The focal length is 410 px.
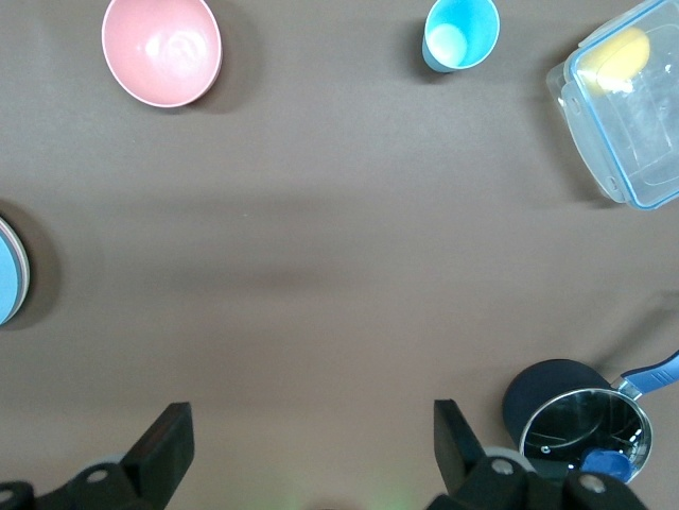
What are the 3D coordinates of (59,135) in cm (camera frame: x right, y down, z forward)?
(-38.0, -16.3, 54.7)

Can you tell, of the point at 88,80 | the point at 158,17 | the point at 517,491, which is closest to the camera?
the point at 517,491

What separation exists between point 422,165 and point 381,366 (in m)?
0.299

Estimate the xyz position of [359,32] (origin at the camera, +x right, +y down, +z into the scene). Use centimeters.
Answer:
(2.1, -27.9, 50.9)

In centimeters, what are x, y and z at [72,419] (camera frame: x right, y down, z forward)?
(-43.6, 26.2, 65.7)

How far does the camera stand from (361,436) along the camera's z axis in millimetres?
650

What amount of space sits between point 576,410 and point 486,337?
14.7cm

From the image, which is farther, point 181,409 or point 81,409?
point 81,409

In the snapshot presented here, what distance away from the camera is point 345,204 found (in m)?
0.560

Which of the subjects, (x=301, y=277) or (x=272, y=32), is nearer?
(x=272, y=32)

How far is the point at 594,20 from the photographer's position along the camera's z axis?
0.501 meters

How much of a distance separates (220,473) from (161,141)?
52.9cm

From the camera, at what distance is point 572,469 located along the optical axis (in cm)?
56.2

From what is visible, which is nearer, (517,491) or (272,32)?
(517,491)

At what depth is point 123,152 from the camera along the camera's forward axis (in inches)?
21.68

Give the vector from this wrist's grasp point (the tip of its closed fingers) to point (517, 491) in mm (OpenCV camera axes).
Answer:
(52, -5, -69)

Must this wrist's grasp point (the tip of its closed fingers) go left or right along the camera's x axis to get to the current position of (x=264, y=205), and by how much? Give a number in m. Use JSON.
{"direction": "left", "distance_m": 0.095}

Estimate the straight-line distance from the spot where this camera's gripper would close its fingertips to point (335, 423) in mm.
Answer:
522

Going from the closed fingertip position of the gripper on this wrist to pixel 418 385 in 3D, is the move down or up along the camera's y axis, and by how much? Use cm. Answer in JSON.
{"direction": "down", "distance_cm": 13.6}

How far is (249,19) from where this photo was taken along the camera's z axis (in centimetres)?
50.8

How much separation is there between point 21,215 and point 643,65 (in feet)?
2.682

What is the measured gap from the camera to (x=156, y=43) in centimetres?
50.1

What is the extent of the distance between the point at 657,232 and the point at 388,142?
15.37 inches

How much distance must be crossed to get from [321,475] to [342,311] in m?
0.291

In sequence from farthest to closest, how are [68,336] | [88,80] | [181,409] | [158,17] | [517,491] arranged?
1. [68,336]
2. [88,80]
3. [158,17]
4. [181,409]
5. [517,491]

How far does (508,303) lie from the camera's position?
59.0 cm

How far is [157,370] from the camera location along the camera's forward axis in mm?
631
